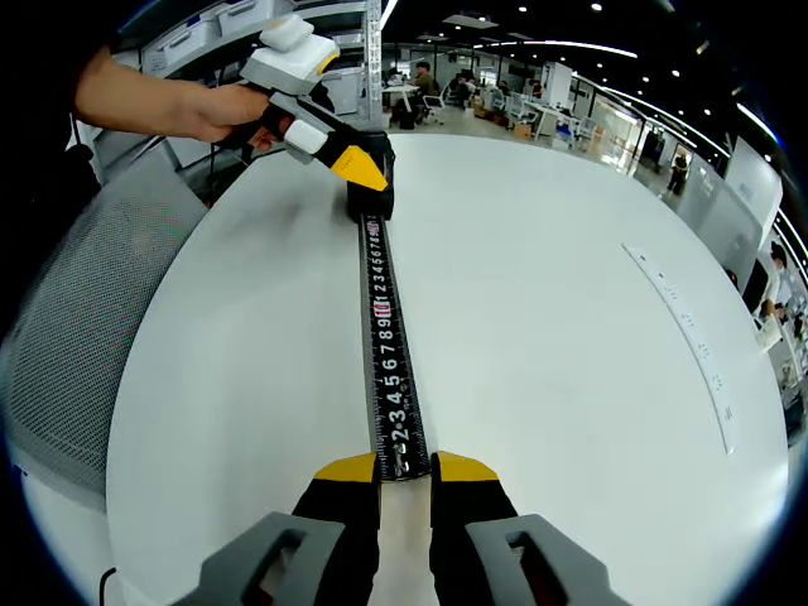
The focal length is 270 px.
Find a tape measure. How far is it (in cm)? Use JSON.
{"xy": [402, 453], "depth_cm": 11.1}
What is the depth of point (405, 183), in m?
0.311
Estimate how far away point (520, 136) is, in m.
3.227
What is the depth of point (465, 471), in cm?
8.7
